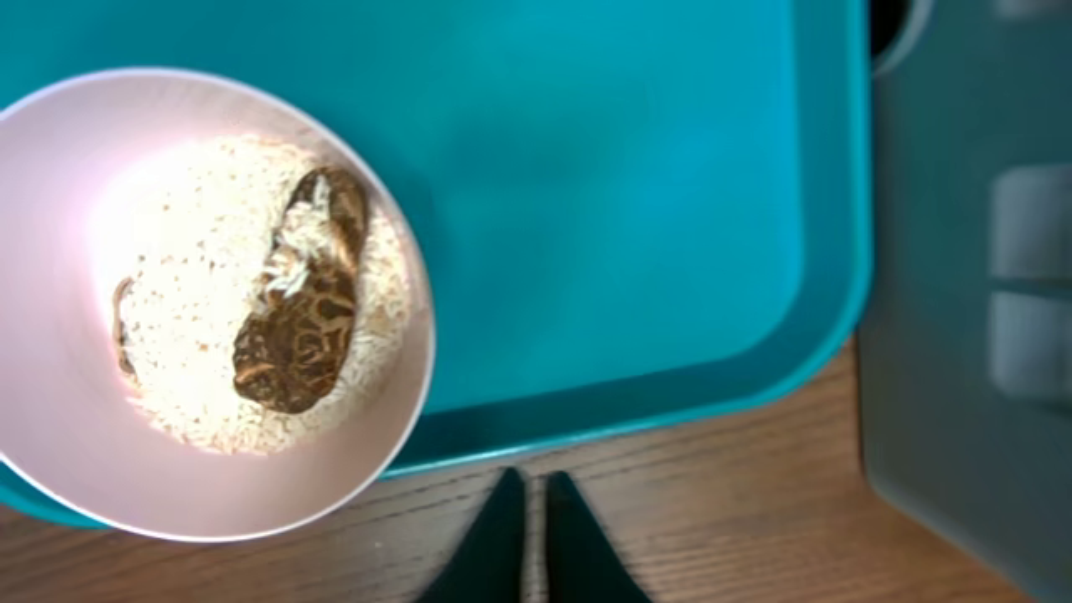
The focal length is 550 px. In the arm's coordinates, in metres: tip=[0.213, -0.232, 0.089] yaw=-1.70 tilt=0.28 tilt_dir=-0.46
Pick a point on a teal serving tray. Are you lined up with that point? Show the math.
Teal serving tray: at (615, 144)
Spot straight below the gripper: (508, 349)
Error right in the image ≈ 0.034 m
Error up in the image ≈ 0.069 m
Image right, in the arm's axes = (cos(yaw), sin(yaw)) = (cos(-1.70), sin(-1.70)) = (-0.129, -0.992)
Image up, in the arm's axes = (-sin(yaw), cos(yaw)) = (0.992, -0.129)
Move = error right · image right + error up · image up = 0.034 · (-0.129, -0.992) + 0.069 · (0.992, -0.129) = (0.064, -0.043) m
Target = tip + move = (0.213, -0.232) + (0.064, -0.043) = (0.277, -0.275) m
Length of the move = √(0.064² + (-0.043)²) = 0.077 m
Lined up (within 0.02 m)? 0.077 ≥ 0.02, so no
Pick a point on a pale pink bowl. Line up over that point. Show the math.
Pale pink bowl: at (170, 491)
Spot straight below the gripper: (508, 349)
Error right in the image ≈ -0.098 m
Error up in the image ≈ -0.031 m
Image right, in the arm's axes = (cos(yaw), sin(yaw)) = (cos(-1.70), sin(-1.70)) = (-0.129, -0.992)
Image up, in the arm's axes = (-sin(yaw), cos(yaw)) = (0.992, -0.129)
Move = error right · image right + error up · image up = -0.098 · (-0.129, -0.992) + (-0.031) · (0.992, -0.129) = (-0.018, 0.101) m
Target = tip + move = (0.213, -0.232) + (-0.018, 0.101) = (0.195, -0.131) m
Length of the move = √((-0.018)² + 0.101²) = 0.103 m
Lined up before moving (within 0.02 m)? 0.103 ≥ 0.02, so no
